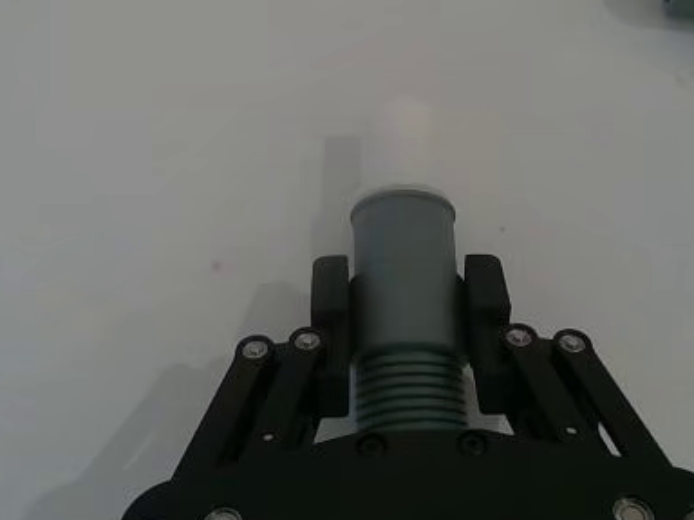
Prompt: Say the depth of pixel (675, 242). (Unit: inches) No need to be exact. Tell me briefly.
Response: The camera is separated from pixel (675, 242) by 7 inches.

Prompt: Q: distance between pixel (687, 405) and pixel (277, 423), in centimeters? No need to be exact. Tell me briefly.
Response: In the real scene, pixel (687, 405) and pixel (277, 423) are separated by 10 centimeters, point to point.

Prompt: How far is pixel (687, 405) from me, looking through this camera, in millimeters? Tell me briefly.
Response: The camera sees pixel (687, 405) at a depth of 167 millimeters.

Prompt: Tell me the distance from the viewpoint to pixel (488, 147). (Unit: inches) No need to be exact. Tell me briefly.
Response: The range from the camera to pixel (488, 147) is 8 inches.

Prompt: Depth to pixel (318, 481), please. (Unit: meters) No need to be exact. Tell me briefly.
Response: Pixel (318, 481) lies at roughly 0.11 meters from the camera.

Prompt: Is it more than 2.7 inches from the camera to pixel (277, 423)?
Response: Yes.

